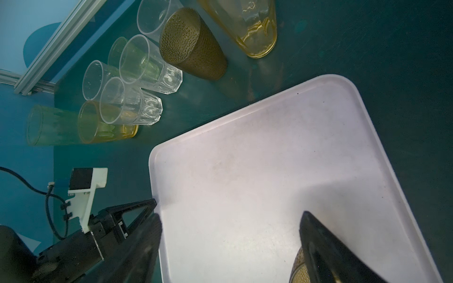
Would a person carrying the tray at (291, 155) over to the brown dimpled tumbler have to move it toward the right or the left side of the photo?
Answer:
left
Is 9.5 cm forward too far, in the sense that the gripper's fingertips would go past the tray at (291, 155)?
Answer:
no
The brown dimpled tumbler remains still. In the picture, must the tray at (291, 155) travel down or up to get to it?
Answer:
up
fingertips short of the brown dimpled tumbler after moving the gripper 7.7 cm forward?
Answer:
yes
